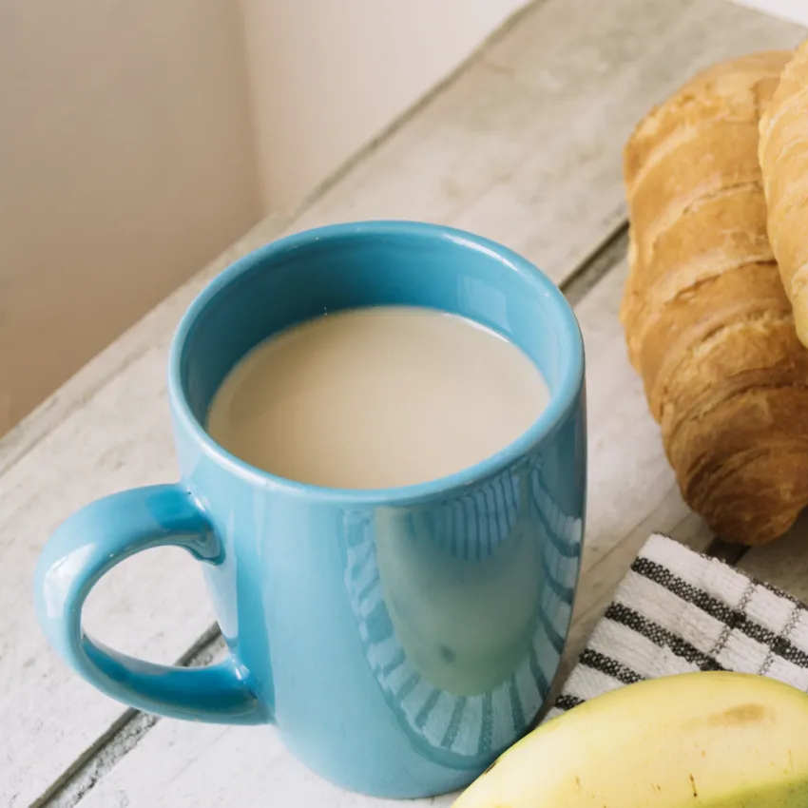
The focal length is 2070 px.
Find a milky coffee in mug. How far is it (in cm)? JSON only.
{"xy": [376, 399], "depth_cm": 44.4}
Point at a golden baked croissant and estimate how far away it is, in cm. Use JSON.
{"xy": [720, 312], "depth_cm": 51.5}
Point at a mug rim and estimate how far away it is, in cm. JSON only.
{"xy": [411, 489], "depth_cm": 40.0}
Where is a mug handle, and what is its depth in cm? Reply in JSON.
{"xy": [94, 561], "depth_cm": 40.8}
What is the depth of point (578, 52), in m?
0.693
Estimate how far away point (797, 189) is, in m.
0.491
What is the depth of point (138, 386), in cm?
56.7
